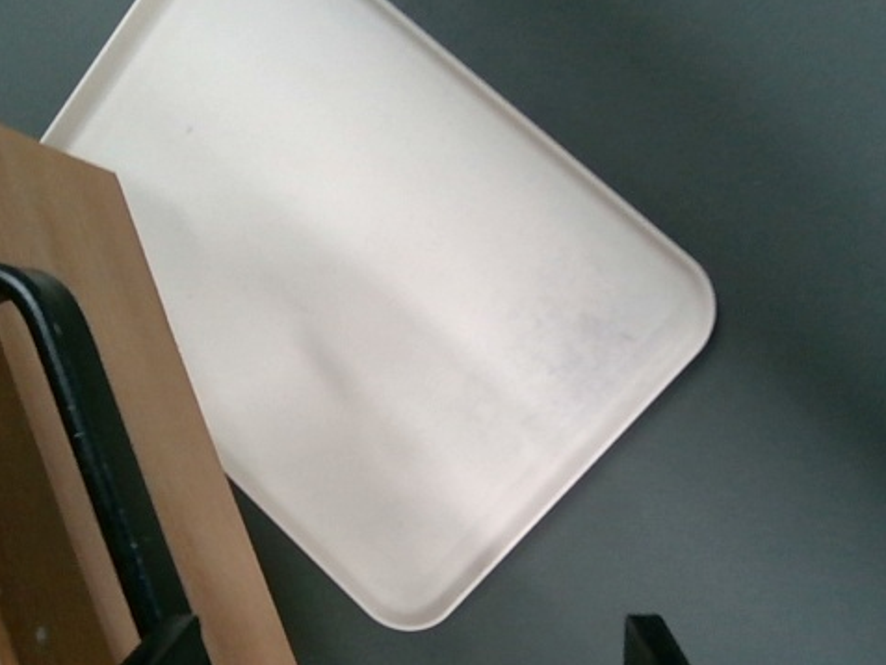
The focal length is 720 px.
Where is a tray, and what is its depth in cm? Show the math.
Location: (424, 318)
Edges: (112, 38), (574, 479)
Size in the image = sqrt((574 - 112)^2 + (479 - 38)^2) = 639 px
Actual size ≈ 38.5 cm
Depth = focal length * actual size / size in the image = 720 * 38.5 / 639 = 43.4 cm
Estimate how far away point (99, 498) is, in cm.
17.8
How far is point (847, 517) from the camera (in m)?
0.373
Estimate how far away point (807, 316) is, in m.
0.370
